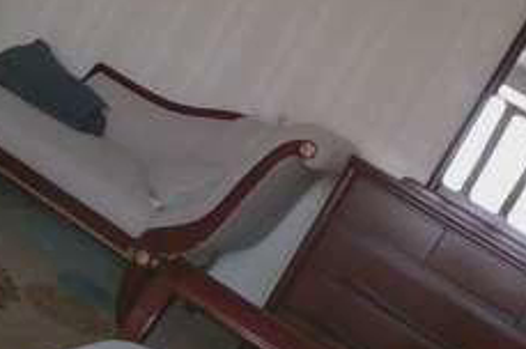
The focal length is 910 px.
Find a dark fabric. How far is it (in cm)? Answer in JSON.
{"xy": [26, 70], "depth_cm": 338.3}
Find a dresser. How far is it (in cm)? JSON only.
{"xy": [398, 276], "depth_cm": 300.7}
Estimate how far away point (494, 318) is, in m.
2.95
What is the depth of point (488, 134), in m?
3.38
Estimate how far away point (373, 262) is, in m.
3.02
